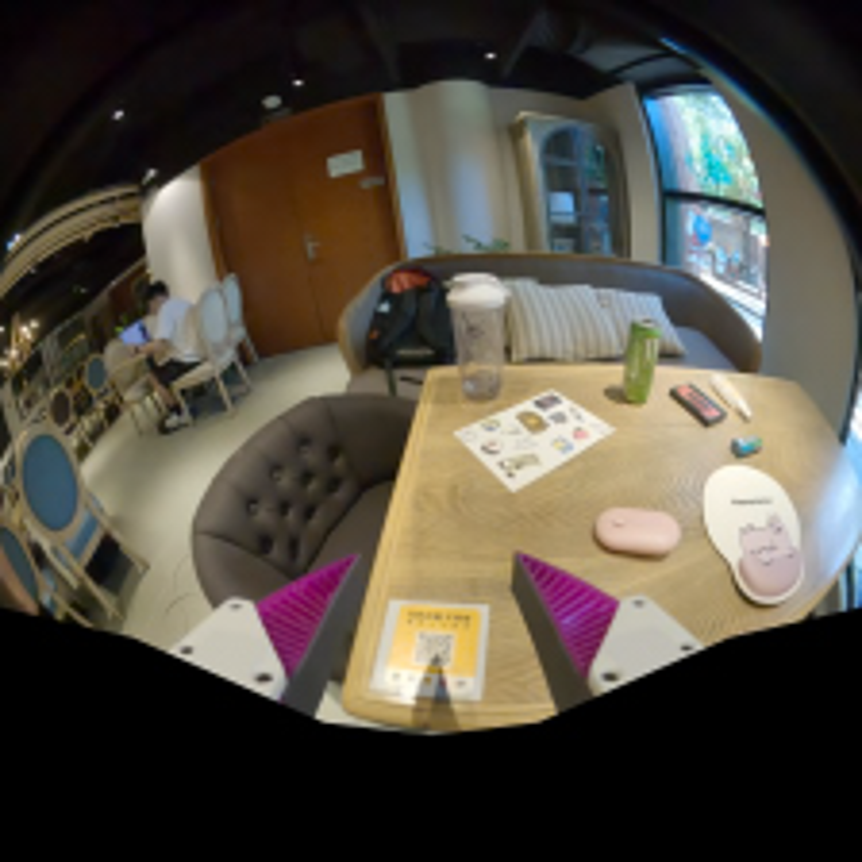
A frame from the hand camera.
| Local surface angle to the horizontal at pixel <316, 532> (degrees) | 65 deg |
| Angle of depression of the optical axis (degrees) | 37 deg |
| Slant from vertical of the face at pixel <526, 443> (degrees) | 89 deg |
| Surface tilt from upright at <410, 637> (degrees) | 89 deg |
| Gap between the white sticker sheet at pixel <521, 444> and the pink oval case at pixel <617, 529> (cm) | 10.5 centimeters |
